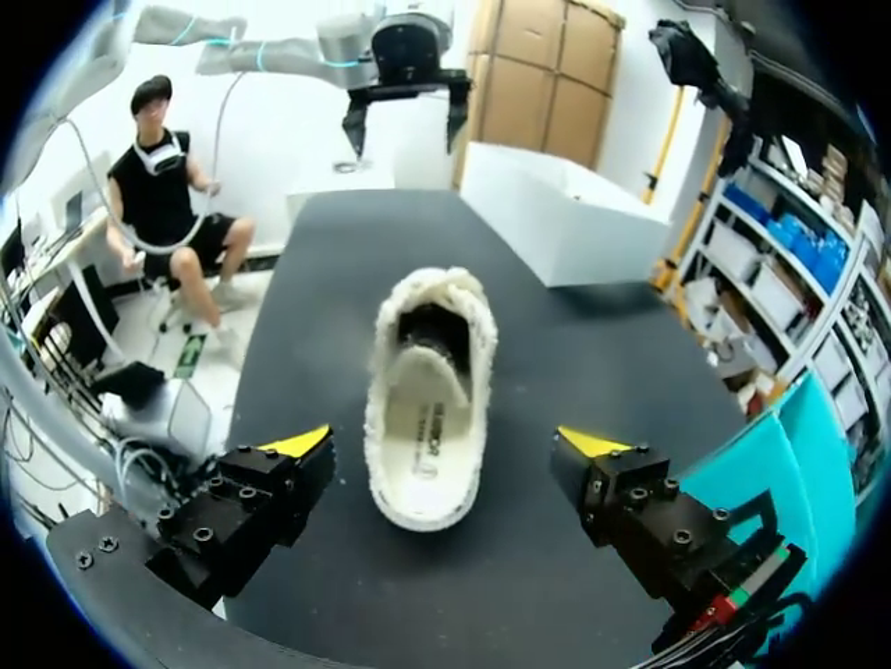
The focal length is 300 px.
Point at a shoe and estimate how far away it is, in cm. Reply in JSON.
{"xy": [437, 333], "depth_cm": 22.9}
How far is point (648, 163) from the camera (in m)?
1.43
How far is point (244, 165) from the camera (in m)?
1.11
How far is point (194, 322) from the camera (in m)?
1.20
